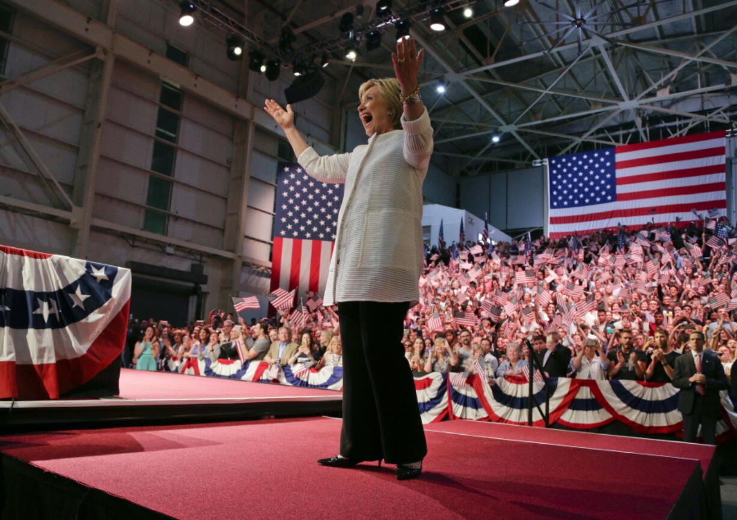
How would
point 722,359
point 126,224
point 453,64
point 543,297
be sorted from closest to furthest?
point 722,359 < point 543,297 < point 126,224 < point 453,64

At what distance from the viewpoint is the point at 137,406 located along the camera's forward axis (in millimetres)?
2717

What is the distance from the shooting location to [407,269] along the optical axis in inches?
69.0

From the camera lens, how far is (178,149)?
1495cm

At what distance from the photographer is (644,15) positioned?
12.2 metres

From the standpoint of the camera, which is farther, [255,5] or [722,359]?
[255,5]

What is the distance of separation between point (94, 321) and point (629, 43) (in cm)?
1396

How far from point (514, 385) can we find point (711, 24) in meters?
14.2

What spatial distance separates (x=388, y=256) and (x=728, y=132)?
21629mm

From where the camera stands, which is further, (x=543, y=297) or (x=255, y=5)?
(x=255, y=5)

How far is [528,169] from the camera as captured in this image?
2350cm

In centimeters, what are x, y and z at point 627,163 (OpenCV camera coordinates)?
(710, -266, 1459)

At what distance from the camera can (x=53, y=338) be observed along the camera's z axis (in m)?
3.04

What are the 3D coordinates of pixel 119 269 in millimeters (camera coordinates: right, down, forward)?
(-1660, 62, 3545)

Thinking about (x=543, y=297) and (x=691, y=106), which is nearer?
(x=543, y=297)

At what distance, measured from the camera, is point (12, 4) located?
11227 millimetres

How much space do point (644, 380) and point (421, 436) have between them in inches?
206

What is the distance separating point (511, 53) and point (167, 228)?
39.4 ft

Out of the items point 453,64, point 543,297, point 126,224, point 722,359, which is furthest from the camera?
point 453,64

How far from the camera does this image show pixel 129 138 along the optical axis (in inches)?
542

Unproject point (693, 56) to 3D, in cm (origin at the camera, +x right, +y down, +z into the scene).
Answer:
(817, -513, 1338)

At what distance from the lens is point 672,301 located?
8172mm

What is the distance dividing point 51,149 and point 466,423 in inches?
480
